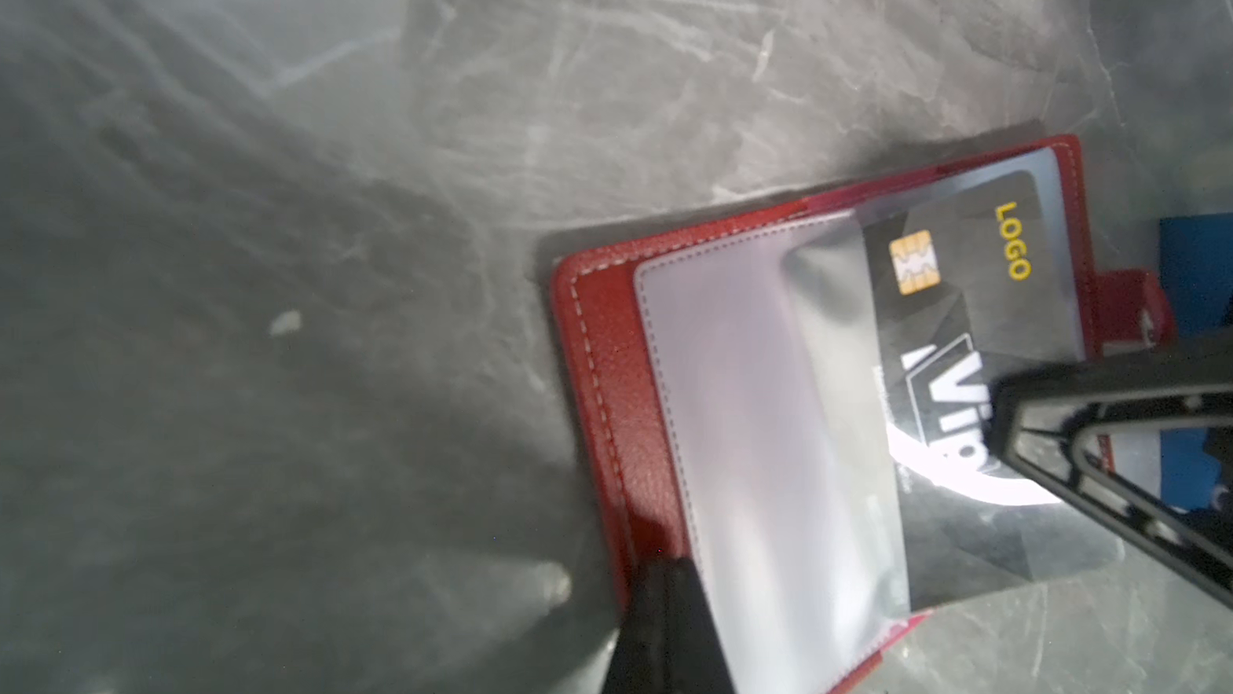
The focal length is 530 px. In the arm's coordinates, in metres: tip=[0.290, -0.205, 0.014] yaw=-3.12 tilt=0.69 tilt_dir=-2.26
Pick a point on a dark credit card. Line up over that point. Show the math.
Dark credit card: pixel (967, 268)
Spot straight below the gripper: (657, 578)
Offset right in the picture ≈ 0.075 m
Offset up in the picture ≈ 0.056 m
Picture right, in the arm's axes = (cos(yaw), sin(yaw)) = (cos(-3.12), sin(-3.12)) = (-1.000, -0.022)
Picture up, in the arm's axes = (-sin(yaw), cos(yaw)) = (0.022, -1.000)
Move = offset right × picture right + offset up × picture up = 0.075 × (-1.000, -0.022) + 0.056 × (0.022, -1.000) = (-0.074, -0.058) m
Goal = tip + move = (0.290, -0.205) + (-0.074, -0.058) = (0.216, -0.263) m
Length of the move = √((-0.074)² + (-0.058)²) = 0.094 m
Already lined up (within 0.02 m)? 0.094 ≥ 0.02, so no
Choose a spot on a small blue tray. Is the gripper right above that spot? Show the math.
Small blue tray: pixel (1208, 268)
Spot straight below the gripper: (657, 578)
Offset right in the picture ≈ 0.219 m
Offset up in the picture ≈ 0.061 m
Picture right, in the arm's axes = (cos(yaw), sin(yaw)) = (cos(-3.12), sin(-3.12)) = (-1.000, -0.022)
Picture up, in the arm's axes = (-sin(yaw), cos(yaw)) = (0.022, -1.000)
Move = offset right × picture right + offset up × picture up = 0.219 × (-1.000, -0.022) + 0.061 × (0.022, -1.000) = (-0.218, -0.066) m
Goal = tip + move = (0.290, -0.205) + (-0.218, -0.066) = (0.072, -0.271) m
Length of the move = √((-0.218)² + (-0.066)²) = 0.228 m
Lined up (within 0.02 m)? 0.228 ≥ 0.02, so no
